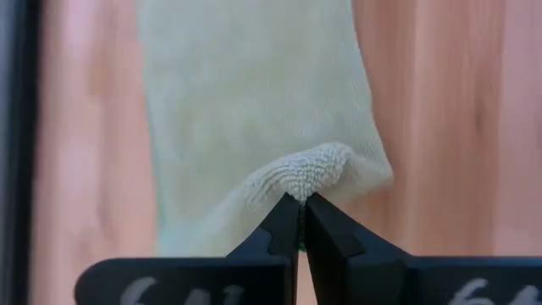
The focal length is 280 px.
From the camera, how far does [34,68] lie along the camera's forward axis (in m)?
0.28

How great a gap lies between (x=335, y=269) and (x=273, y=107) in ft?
0.47

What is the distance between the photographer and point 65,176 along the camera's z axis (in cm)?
27.0

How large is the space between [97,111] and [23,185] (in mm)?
122

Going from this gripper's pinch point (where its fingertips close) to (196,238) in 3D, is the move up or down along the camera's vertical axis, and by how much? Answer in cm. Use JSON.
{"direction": "down", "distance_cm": 4.6}

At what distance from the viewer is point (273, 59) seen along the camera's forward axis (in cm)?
19.3

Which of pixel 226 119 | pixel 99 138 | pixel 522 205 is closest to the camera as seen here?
pixel 522 205

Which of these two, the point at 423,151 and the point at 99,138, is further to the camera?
the point at 99,138

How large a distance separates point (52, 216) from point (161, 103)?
0.17 meters

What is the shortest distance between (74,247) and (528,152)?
362mm

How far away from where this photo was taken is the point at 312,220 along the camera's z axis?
8.4 centimetres

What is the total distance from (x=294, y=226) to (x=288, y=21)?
0.16 meters

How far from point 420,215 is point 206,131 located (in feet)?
0.52

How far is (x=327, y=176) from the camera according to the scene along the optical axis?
11.0 centimetres

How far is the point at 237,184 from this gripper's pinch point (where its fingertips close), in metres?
0.10

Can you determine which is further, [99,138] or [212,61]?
[99,138]

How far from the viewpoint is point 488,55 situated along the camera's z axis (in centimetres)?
15.0

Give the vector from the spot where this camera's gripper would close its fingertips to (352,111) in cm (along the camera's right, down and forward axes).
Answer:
(4.0, -4.7, 6.4)

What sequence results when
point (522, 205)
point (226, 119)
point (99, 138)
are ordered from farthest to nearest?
point (99, 138), point (226, 119), point (522, 205)

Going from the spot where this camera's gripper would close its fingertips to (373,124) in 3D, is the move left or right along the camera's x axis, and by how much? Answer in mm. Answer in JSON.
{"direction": "right", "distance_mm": 52}

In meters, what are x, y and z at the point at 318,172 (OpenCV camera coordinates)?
(0.018, 0.007, 0.109)

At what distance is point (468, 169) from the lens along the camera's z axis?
0.501ft

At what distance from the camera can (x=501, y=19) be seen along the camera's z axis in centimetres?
14.8

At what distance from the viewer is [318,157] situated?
0.371ft

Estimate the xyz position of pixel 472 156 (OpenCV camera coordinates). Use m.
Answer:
(0.111, 0.001, 0.152)

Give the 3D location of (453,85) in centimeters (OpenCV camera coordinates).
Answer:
(10.3, -4.0, 15.6)
